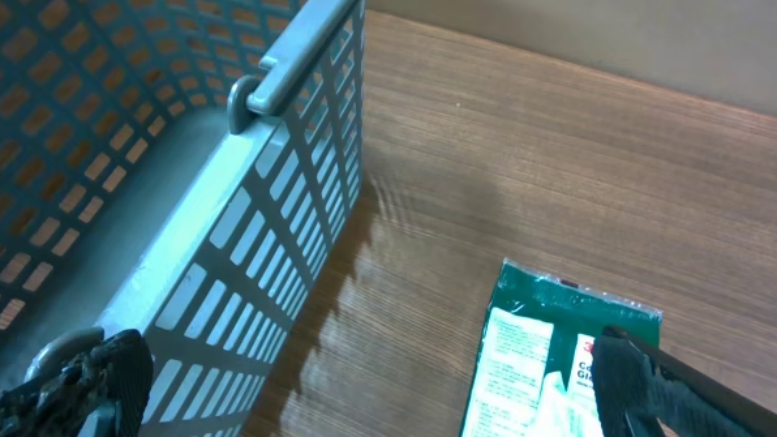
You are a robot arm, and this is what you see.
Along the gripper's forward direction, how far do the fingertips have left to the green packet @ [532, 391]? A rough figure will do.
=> 16 centimeters or so.
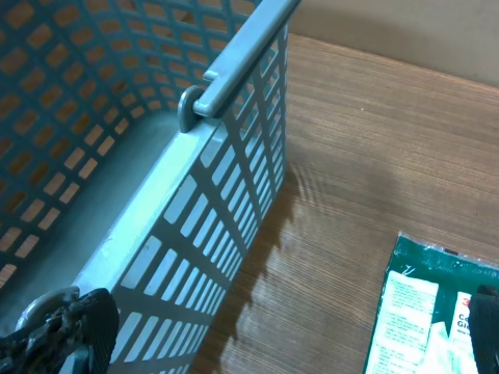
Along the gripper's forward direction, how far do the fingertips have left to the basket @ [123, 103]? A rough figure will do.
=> 37 centimeters or so.
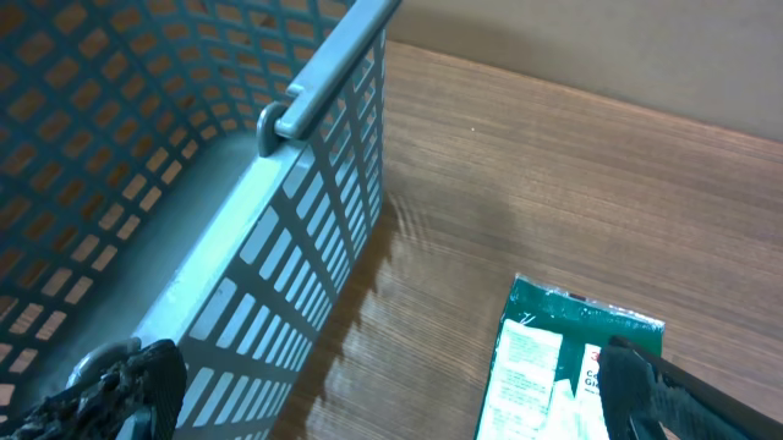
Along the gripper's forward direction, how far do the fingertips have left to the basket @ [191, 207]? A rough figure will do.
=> 32 centimeters or so.
